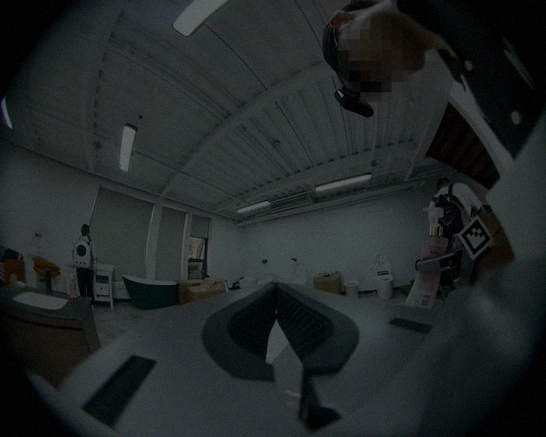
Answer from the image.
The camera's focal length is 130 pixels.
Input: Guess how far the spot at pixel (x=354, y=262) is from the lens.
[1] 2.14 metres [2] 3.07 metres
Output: 2
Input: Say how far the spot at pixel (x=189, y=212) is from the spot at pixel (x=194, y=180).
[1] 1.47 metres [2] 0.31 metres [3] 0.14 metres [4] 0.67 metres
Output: 1
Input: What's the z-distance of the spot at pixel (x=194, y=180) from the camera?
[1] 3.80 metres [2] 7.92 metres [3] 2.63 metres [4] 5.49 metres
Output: 3
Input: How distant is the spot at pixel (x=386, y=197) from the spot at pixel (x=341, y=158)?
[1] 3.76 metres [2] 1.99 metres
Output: 2
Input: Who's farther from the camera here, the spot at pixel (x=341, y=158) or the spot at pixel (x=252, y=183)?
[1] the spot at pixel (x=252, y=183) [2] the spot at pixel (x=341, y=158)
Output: 1
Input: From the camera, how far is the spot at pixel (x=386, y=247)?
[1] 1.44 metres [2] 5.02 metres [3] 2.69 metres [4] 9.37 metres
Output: 3
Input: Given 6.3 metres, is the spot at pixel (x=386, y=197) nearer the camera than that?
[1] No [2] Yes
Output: 2
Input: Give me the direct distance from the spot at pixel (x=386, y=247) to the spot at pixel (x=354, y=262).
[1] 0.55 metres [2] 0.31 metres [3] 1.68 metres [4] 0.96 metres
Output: 4
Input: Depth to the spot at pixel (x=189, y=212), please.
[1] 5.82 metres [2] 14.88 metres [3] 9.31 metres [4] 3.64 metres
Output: 4
